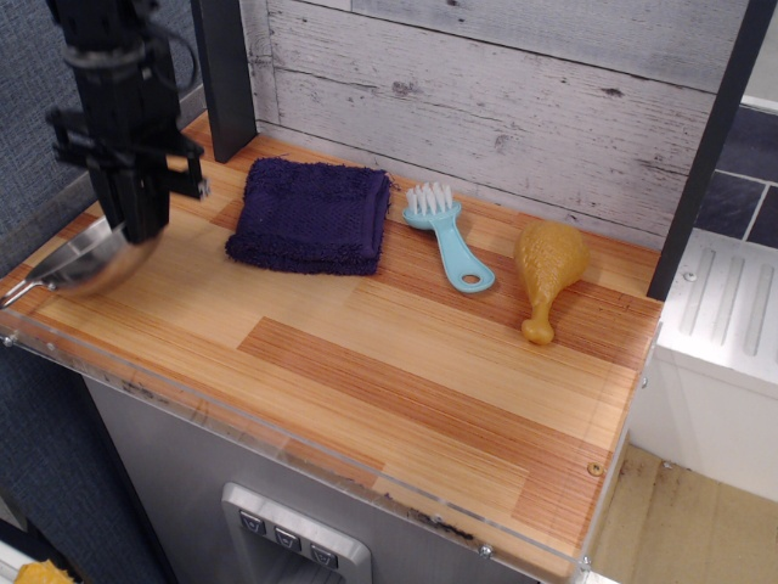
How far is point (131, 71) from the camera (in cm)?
37.8
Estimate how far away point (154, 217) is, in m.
0.432
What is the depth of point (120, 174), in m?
0.400
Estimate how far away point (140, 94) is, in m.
0.388
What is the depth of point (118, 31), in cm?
35.9
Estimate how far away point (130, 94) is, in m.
0.381
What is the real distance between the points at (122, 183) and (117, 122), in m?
0.035
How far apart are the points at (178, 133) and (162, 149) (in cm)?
1.9
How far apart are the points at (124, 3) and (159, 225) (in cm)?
12.8
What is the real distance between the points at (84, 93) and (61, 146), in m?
0.055
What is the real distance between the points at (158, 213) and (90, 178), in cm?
4.2
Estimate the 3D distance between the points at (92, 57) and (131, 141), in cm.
4.6
